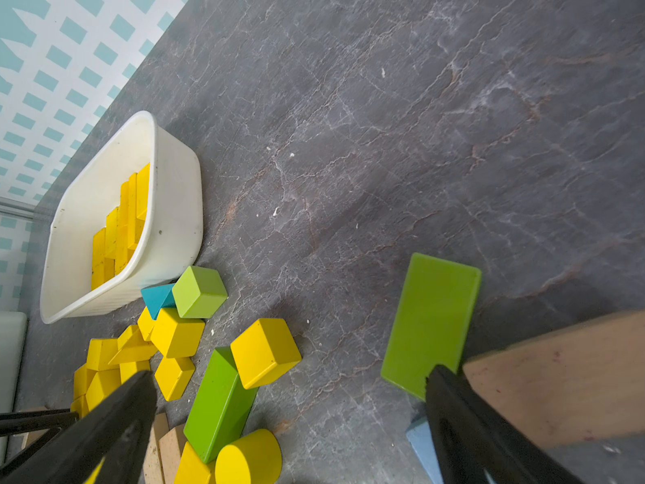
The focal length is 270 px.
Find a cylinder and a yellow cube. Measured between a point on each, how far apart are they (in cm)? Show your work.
Cylinder: at (249, 464), depth ≈ 15.9 cm
Yellow cube: at (265, 351), depth ≈ 16.8 cm
Difference across the image ≈ 5.9 cm
Depth difference = 16.8 - 15.9 = 0.9 cm
Total distance = sqrt(difference across the image^2 + depth difference^2) = sqrt(5.9^2 + 0.9^2) = 6.0 cm
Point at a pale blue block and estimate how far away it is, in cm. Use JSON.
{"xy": [159, 298], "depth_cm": 24.6}
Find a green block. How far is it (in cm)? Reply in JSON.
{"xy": [441, 288], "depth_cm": 12.2}
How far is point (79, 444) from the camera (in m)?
0.063
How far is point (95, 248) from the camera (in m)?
0.382
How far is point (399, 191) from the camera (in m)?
0.172
